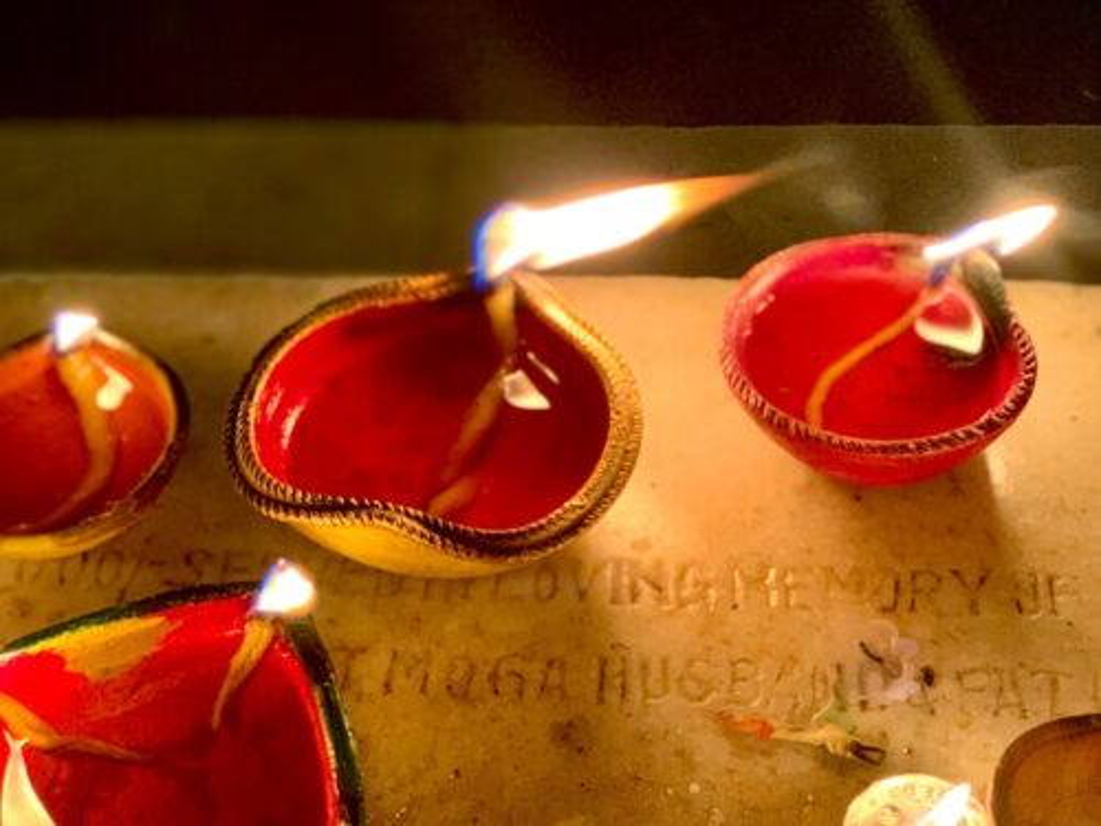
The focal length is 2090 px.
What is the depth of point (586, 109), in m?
0.430
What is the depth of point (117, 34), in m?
0.477
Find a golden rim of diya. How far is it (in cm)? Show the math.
Position in the image: (408, 523)
Endpoints: (232, 474), (641, 430)
Span in pixels = √((641 − 232)² + (474 − 430)²) = 411 px
Real span ≈ 7.2 cm
Depth = focal length × real span ÷ span in pixels = 2090 × 7.2 ÷ 411 = 36.6 cm
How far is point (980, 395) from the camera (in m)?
0.395
